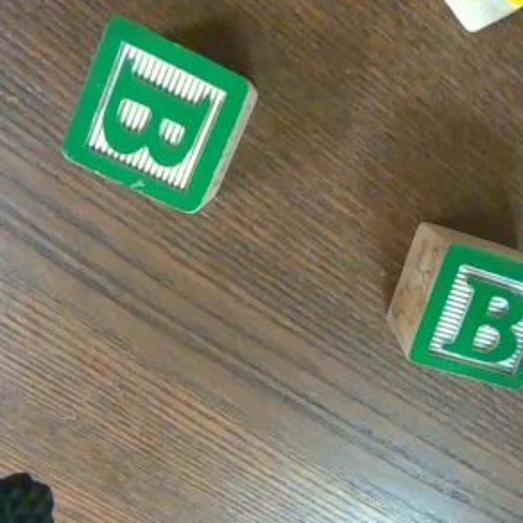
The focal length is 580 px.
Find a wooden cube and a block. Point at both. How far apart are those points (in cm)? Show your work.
Wooden cube: pixel (482, 8), depth: about 12.9 cm
Block: pixel (163, 111), depth: about 11.7 cm
Difference across the image: about 7.3 cm
Depth difference = 12.9 - 11.7 = 1.2 cm
Straight-line distance = sqrt(difference across the image^2 + depth difference^2) = sqrt(7.3^2 + 1.2^2) = 7.4 cm
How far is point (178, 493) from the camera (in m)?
0.17
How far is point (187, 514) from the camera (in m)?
0.18
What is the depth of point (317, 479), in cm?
17.8
